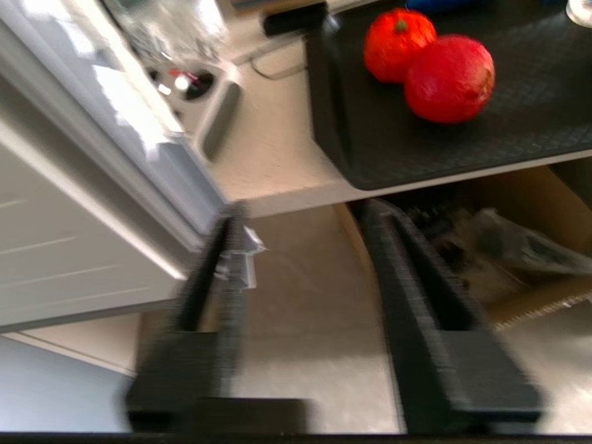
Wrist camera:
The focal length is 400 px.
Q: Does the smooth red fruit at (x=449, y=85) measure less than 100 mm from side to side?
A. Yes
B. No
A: A.
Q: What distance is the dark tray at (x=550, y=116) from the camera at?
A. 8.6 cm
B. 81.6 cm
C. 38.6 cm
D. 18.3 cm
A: C.
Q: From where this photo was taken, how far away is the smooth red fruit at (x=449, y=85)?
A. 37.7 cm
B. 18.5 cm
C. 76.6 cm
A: A.
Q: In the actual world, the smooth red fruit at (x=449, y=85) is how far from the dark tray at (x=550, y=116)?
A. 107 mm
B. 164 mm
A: A.
